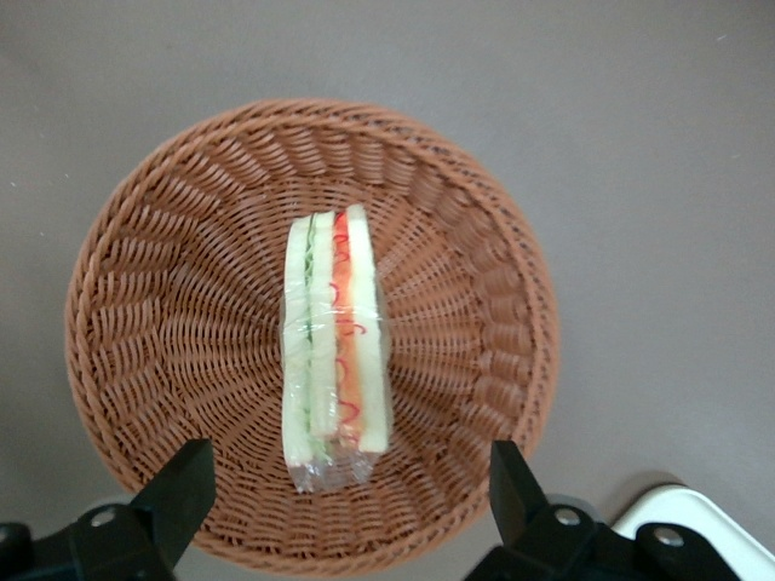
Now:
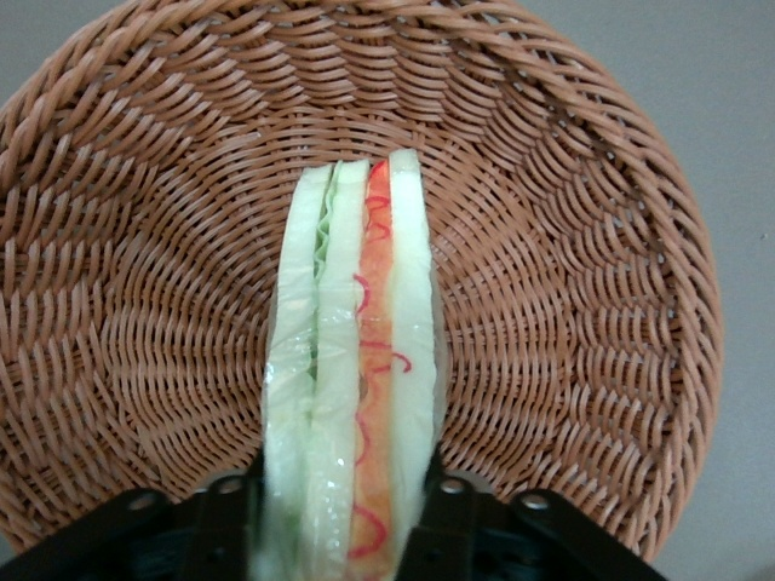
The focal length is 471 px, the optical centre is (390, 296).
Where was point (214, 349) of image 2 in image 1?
[239, 339]
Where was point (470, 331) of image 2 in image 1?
[408, 317]
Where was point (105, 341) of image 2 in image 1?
[163, 338]
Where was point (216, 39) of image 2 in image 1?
[240, 144]
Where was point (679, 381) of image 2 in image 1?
[533, 340]
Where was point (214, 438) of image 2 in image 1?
[240, 402]
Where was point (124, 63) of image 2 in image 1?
[185, 162]
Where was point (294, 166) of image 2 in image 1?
[288, 216]
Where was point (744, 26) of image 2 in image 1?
[571, 116]
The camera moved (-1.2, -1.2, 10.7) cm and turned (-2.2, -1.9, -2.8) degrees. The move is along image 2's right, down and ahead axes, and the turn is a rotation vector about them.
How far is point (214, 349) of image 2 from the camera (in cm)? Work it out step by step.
Same point in image 1: (239, 339)
Lens distortion: small
With the camera's turn undone = (239, 339) rotated by (2.2, 1.9, 2.8) degrees = (255, 314)
Disparity in x = 255 − 214 = 41 px
Pixels from centre = 255 − 390 = -135 px
Depth = (focal length × move right − pixels from centre × move ahead) ÷ disparity = (471 × (-1.2) − (-135) × 10.7) ÷ 41 = (-565.2 − (-1444.5)) ÷ 41 = 879.3 ÷ 41 = 21.4 cm
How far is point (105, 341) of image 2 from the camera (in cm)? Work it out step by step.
Same point in image 1: (163, 338)
Lens distortion: small
With the camera's turn undone = (163, 338) rotated by (2.2, 1.9, 2.8) degrees = (181, 309)
Disparity in x = 181 − 105 = 76 px
Pixels from centre = 181 − 390 = -209 px
Depth = (focal length × move right − pixels from centre × move ahead) ÷ disparity = (471 × (-1.2) − (-209) × 10.7) ÷ 76 = (-565.2 − (-2236.3)) ÷ 76 = 1671.1 ÷ 76 = 22.0 cm
